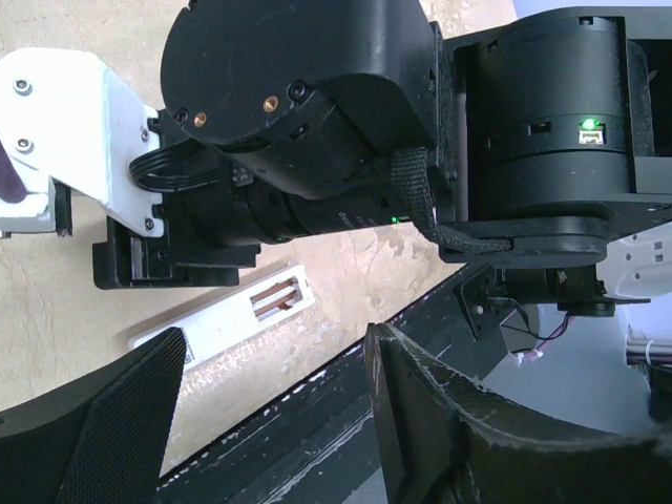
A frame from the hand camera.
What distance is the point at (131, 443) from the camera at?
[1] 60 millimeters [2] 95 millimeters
[2] 95 millimeters
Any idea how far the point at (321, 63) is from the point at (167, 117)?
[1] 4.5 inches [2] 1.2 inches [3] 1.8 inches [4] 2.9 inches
[1] 4.5 inches
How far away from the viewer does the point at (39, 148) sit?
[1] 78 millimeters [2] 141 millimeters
[2] 141 millimeters
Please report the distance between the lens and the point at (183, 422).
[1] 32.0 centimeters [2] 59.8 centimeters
[1] 32.0 centimeters
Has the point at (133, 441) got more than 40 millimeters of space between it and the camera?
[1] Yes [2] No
[1] Yes
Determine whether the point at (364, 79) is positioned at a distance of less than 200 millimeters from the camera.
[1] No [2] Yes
[2] Yes
